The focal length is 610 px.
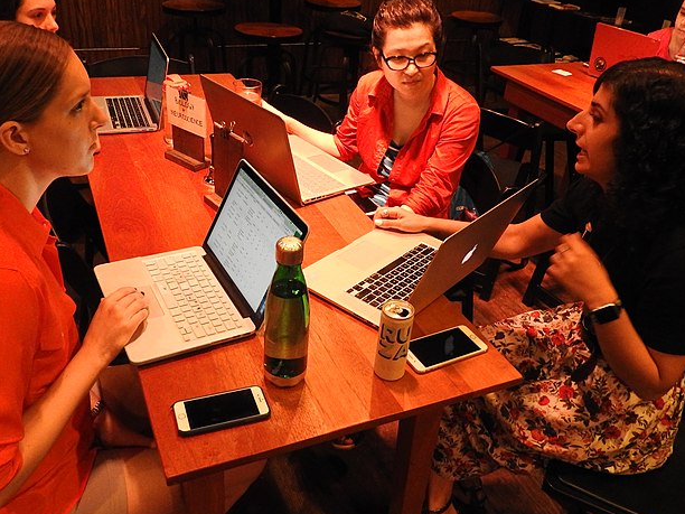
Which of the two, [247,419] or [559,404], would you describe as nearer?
[247,419]

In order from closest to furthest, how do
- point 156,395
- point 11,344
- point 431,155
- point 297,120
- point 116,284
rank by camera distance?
point 11,344
point 156,395
point 116,284
point 431,155
point 297,120

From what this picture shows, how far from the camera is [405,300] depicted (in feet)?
4.27

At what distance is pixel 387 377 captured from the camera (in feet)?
3.83

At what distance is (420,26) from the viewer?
185cm

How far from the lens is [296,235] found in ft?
3.69

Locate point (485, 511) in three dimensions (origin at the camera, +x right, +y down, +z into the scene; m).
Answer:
(0.43, 0.76, 1.85)

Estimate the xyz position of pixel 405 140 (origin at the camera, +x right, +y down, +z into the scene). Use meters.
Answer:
(0.22, -0.41, 2.14)

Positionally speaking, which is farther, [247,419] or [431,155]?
[431,155]

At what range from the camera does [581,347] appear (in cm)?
151

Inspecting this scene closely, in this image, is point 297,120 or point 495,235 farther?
point 297,120

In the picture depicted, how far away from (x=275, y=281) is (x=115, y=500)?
20.8 inches

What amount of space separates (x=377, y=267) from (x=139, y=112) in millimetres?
1390

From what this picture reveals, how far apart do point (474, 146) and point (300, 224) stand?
43.1 inches

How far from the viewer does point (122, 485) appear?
118 cm

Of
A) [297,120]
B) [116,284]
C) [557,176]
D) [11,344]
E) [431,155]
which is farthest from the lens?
[557,176]

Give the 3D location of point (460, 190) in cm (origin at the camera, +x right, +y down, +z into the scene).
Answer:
(43, -24, 221)

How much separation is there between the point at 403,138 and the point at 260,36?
256 cm

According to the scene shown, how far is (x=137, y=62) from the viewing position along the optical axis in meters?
2.97

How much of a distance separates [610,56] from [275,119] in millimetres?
2471

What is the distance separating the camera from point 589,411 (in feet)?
4.55

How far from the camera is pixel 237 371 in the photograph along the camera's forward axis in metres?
1.17

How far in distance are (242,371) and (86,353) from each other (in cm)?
28
